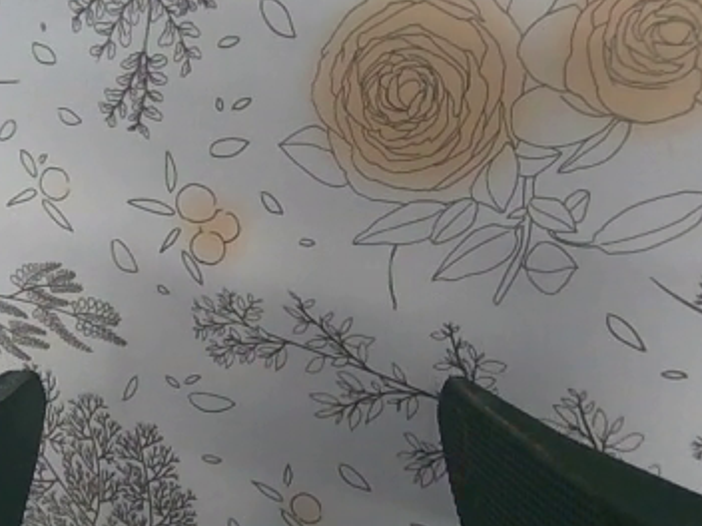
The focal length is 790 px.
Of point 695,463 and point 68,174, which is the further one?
point 68,174

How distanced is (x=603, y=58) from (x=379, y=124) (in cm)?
4.0

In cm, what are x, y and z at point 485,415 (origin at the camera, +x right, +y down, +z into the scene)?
(2.1, 2.4, 12.4)

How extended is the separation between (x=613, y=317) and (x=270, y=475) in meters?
0.079

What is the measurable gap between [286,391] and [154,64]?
0.076 meters

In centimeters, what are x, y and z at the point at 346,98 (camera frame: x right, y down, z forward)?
(-0.1, -3.2, 15.6)

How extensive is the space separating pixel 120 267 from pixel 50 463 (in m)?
0.057

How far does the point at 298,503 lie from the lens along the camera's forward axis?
0.173 meters

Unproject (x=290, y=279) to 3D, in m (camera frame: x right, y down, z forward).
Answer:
(-0.013, 0.004, 0.165)

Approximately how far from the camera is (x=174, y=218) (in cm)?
17.0

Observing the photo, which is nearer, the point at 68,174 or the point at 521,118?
the point at 521,118

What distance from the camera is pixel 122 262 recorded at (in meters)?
0.175

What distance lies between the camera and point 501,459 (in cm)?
11.6

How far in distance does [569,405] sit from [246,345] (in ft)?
0.219

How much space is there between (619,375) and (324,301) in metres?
0.058

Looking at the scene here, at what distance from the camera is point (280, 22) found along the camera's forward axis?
157 millimetres

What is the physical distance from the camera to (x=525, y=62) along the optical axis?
14.7cm

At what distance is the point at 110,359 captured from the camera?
180 millimetres

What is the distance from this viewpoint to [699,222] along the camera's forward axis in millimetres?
144

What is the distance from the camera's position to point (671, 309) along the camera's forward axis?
14.8cm
